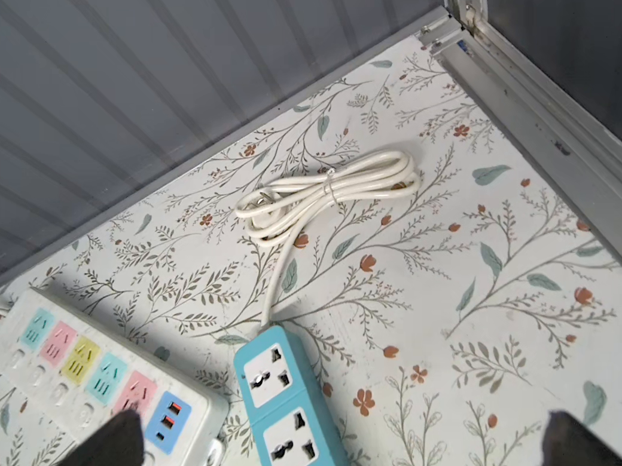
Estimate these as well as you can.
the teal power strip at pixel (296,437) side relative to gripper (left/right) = left
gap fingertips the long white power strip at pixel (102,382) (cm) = 35
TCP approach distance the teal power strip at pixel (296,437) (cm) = 12
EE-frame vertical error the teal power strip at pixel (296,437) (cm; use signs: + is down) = +17
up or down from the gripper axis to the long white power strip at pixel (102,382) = down
